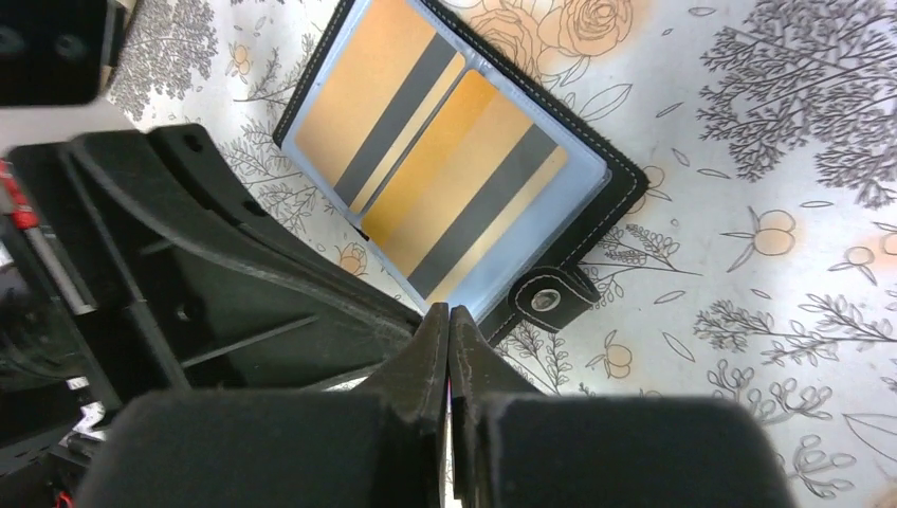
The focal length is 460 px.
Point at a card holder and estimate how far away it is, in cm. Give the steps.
Pixel: (480, 185)
Edge pixels: (380, 258), (529, 78)
Size in pixels = √((529 - 380)² + (258 - 78)²) = 234 px
Physical size ≈ 9.9 cm
Distance from the camera = focal length × physical size / size in pixels = 460 × 9.9 / 234 = 19.5 cm
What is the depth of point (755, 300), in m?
0.152
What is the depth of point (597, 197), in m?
0.165
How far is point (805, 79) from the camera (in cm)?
13.9
